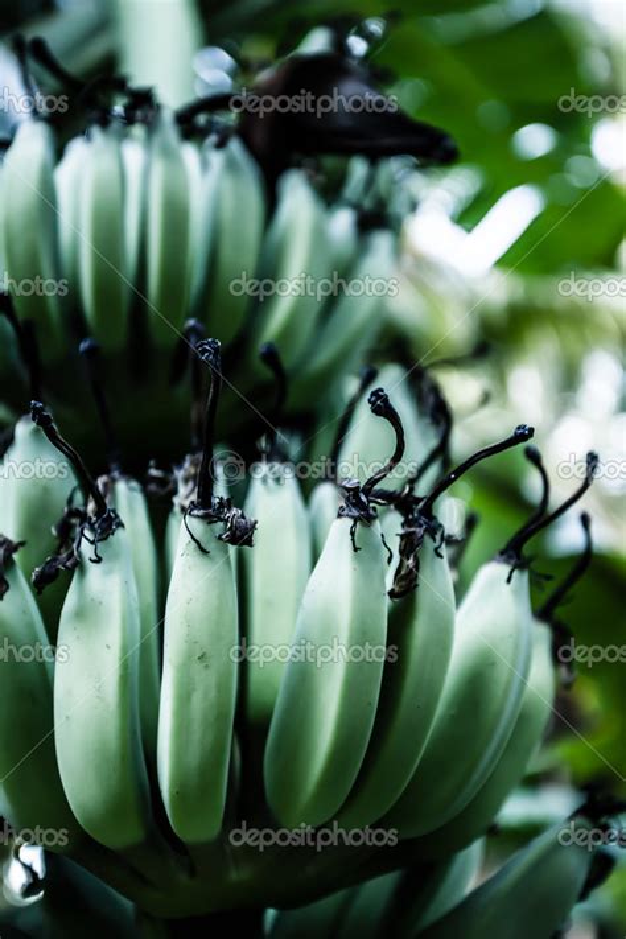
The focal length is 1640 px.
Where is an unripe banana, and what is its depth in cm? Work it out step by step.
Position in the image: (201, 649)
Opposite edges: (193, 843), (213, 340)
Size in pixels = √((213 - 193)² + (843 - 340)²) = 503 px
Actual size ≈ 12.5 cm
Depth = focal length × actual size / size in pixels = 1640 × 12.5 / 503 = 40.8 cm
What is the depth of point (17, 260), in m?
0.500
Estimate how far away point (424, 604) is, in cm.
42.7
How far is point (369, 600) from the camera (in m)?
0.412
